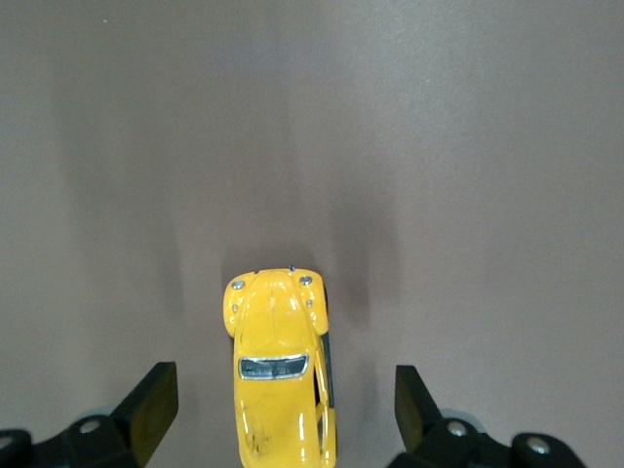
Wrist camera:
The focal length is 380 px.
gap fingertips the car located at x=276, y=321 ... 0.023 meters
